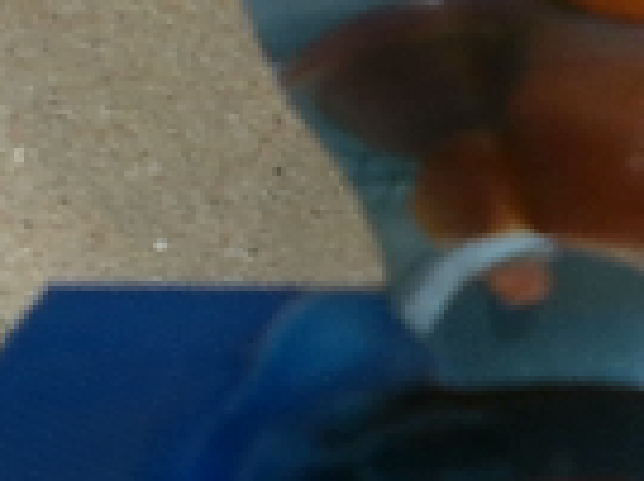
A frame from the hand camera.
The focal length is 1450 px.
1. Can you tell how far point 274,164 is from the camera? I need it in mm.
285
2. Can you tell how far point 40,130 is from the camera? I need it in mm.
291
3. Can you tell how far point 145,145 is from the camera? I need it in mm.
288
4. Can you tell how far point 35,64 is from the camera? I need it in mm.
292
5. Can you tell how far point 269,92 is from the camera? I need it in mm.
287
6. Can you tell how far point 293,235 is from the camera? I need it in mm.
283
